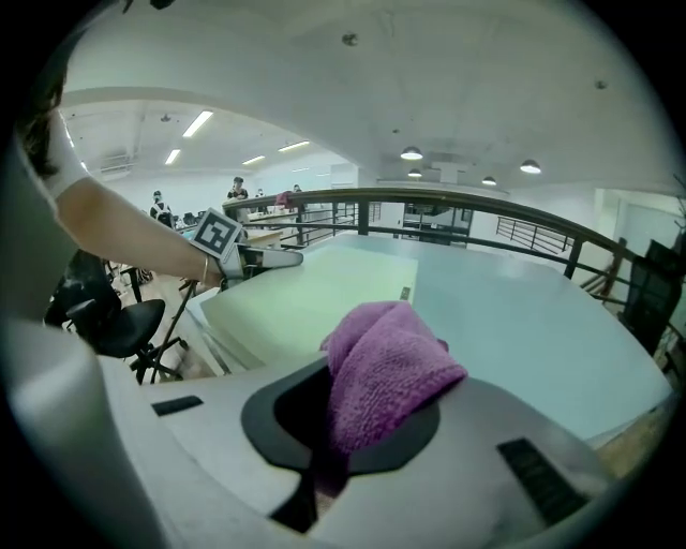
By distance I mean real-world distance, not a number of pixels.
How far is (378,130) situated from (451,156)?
8.558 ft

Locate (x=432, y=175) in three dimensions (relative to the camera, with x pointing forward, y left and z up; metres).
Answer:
(4.776, -3.203, 3.386)

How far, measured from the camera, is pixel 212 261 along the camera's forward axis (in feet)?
0.712

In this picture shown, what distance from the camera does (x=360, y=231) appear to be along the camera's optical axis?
3.176 ft

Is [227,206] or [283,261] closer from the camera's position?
[283,261]

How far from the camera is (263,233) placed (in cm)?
106.8

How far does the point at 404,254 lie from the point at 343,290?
455 millimetres

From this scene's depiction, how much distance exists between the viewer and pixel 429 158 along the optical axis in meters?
4.290

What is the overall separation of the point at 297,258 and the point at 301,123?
2975 millimetres

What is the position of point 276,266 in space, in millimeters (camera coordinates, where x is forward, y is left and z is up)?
(277, 116, 9)

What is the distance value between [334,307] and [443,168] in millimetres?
6375

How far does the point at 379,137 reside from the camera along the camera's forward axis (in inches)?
143.12

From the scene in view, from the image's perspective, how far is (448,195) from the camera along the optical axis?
27.14 inches

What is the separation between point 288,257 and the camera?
0.936 ft

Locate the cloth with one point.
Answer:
(386,364)

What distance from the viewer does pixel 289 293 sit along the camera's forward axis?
0.185 m

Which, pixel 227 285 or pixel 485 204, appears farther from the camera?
pixel 485 204
